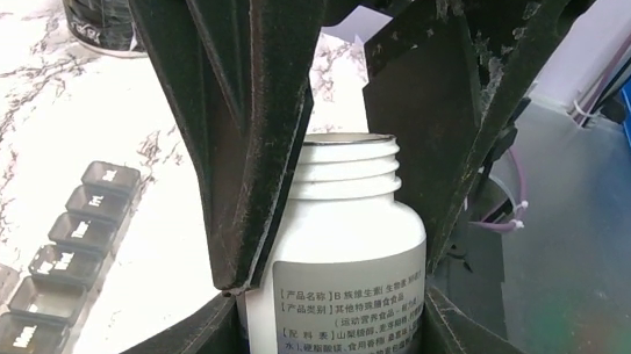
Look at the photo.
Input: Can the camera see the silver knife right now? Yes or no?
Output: no
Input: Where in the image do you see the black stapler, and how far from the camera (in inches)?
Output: I can't tell, because I don't see any black stapler.
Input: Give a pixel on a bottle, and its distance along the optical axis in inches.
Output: [335, 336], 4.1 inches
